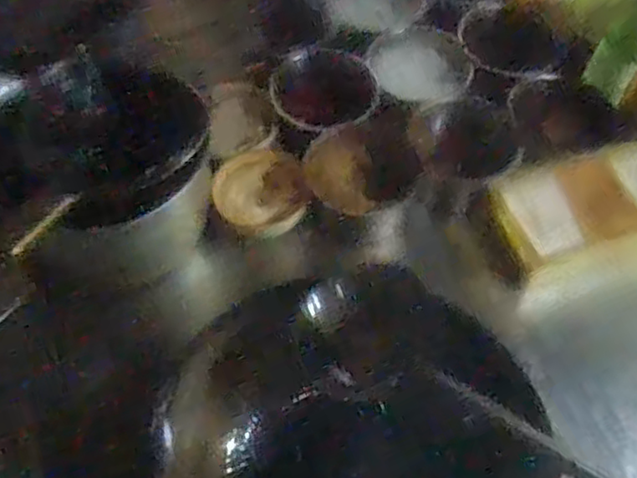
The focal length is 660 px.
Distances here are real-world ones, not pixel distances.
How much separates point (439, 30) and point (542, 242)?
0.974 ft

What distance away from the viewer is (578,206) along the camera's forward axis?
73.1 centimetres

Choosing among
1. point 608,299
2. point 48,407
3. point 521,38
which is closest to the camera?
point 48,407

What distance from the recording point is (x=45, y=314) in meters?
0.655

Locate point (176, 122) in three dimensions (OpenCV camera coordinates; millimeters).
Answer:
(-161, -132, 753)

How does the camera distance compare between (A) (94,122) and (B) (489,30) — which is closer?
(A) (94,122)

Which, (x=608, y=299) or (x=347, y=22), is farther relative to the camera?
(x=347, y=22)

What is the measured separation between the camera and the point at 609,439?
0.640 metres

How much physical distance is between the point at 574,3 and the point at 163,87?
51.0 cm

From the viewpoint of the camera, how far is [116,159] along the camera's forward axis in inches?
28.78

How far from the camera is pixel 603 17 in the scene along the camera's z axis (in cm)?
80.1

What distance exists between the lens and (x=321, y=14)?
79.2cm

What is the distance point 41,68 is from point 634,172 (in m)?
0.660

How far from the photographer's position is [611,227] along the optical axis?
0.730 meters

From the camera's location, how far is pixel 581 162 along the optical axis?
0.744 m

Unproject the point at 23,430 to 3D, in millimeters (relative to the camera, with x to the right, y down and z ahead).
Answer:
(-268, 175, 605)

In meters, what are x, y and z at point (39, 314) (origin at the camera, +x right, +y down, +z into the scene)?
(-0.273, 0.074, 0.651)

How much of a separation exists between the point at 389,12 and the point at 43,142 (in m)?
0.429

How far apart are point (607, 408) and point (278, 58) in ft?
1.697

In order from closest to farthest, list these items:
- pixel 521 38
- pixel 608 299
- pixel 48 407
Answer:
pixel 48 407, pixel 608 299, pixel 521 38

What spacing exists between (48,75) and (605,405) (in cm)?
66.7

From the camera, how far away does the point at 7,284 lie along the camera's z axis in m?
0.637

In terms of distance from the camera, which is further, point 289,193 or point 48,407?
point 289,193
